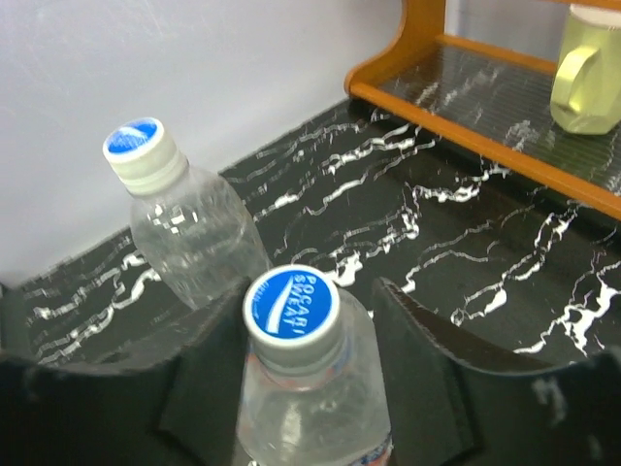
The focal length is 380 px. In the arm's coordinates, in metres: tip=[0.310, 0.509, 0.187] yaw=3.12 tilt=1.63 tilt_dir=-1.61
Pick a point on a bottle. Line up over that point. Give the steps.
Bottle: at (195, 232)
Where the gripper would land: (360, 424)
Offset right in the image ≈ -0.062 m
Offset up in the image ≈ 0.048 m
Image right, in the arm's axes = (cos(yaw), sin(yaw)) = (cos(3.12), sin(3.12)) = (-1.000, 0.022)
Image up, in the arm's axes = (-sin(yaw), cos(yaw)) = (-0.022, -1.000)
Move = offset right × image right + offset up × image up = -0.062 × (-1.000, 0.022) + 0.048 × (-0.022, -1.000) = (0.061, -0.049) m
Target = tip + move = (0.310, 0.509) + (0.061, -0.049) = (0.371, 0.460) m
Distance to move = √(0.061² + (-0.049)²) = 0.078 m
Already lined up (within 0.02 m)? 0.078 ≥ 0.02, so no
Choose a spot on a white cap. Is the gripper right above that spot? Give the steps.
White cap: at (141, 150)
Where the gripper would land: (360, 424)
Offset right in the image ≈ -0.066 m
Offset up in the image ≈ 0.053 m
Image right, in the arm's axes = (cos(yaw), sin(yaw)) = (cos(3.12), sin(3.12)) = (-1.000, 0.022)
Image up, in the arm's axes = (-sin(yaw), cos(yaw)) = (-0.022, -1.000)
Move = offset right × image right + offset up × image up = -0.066 × (-1.000, 0.022) + 0.053 × (-0.022, -1.000) = (0.065, -0.054) m
Target = tip + move = (0.310, 0.509) + (0.065, -0.054) = (0.375, 0.455) m
Distance to move = √(0.065² + (-0.054)²) = 0.085 m
Lined up (within 0.02 m)? 0.085 ≥ 0.02, so no
